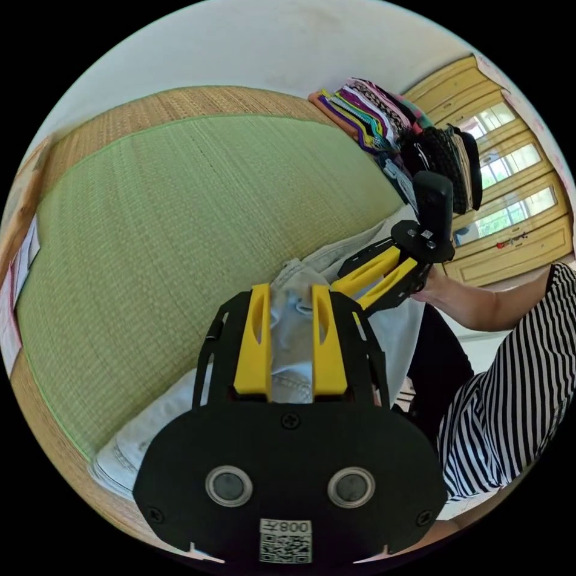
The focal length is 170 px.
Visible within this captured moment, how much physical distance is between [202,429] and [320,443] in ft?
0.13

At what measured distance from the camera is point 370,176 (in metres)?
0.56

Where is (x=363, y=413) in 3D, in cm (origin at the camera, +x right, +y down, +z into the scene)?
(2.6, 4.3, 4.5)

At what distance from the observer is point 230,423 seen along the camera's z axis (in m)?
0.04

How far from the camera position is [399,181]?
0.60m

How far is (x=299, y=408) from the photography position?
0.05 metres

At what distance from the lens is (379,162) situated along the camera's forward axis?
0.64 meters

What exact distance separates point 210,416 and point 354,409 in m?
0.05

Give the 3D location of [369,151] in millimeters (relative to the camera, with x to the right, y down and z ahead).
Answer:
(413, -704, 643)

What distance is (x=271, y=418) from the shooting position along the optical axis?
46mm

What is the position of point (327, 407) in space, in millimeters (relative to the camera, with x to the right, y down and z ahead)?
(13, 41, 49)

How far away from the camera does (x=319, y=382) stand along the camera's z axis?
6.3 centimetres

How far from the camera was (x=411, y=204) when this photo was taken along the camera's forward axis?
62.0cm

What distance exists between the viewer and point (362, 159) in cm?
57.7
